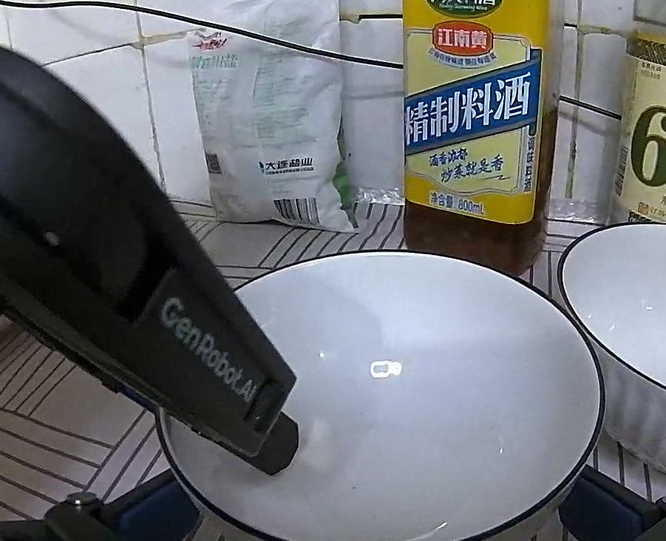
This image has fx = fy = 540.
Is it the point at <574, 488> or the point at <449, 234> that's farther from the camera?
the point at <449, 234>
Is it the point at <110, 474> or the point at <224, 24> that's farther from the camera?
the point at <224, 24>
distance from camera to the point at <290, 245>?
33.3 cm
